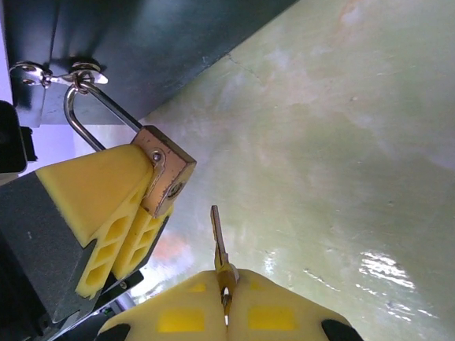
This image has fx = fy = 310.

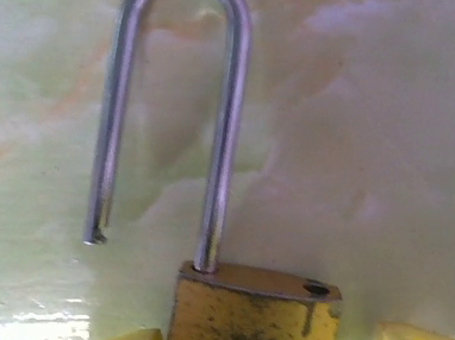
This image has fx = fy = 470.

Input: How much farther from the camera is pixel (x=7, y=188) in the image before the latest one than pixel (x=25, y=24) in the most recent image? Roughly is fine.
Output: 1 in
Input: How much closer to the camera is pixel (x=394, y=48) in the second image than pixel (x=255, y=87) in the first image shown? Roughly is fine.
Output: 2 in
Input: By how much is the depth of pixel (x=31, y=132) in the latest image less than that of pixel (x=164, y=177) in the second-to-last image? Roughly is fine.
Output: 1 in
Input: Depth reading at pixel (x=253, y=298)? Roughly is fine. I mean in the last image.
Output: 3 in
